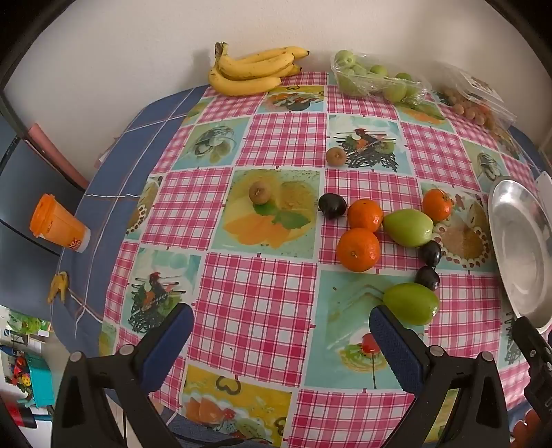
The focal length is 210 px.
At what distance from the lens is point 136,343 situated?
20.1 centimetres

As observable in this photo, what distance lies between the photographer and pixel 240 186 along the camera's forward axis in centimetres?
25.9

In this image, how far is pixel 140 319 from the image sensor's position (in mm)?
212

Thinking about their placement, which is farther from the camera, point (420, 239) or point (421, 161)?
point (421, 161)

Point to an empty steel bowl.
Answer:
(518, 241)

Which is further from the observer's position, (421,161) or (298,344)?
(421,161)

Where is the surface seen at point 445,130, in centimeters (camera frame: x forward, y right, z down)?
(24.3, 28.9, -19.5)

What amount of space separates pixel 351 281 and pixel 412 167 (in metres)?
0.179

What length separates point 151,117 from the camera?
423mm

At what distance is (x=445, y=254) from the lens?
182 millimetres

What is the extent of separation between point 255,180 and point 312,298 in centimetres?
15.9

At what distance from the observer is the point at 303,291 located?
0.646 feet

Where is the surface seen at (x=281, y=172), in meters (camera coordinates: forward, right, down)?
(0.256, 0.002, -0.087)

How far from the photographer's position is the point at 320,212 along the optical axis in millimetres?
227

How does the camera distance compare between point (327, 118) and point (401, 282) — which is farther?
point (327, 118)

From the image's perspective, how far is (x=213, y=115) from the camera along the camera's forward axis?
0.342 m

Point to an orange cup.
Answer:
(57, 224)

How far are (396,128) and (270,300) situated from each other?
1.014ft

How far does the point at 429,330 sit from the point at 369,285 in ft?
0.272
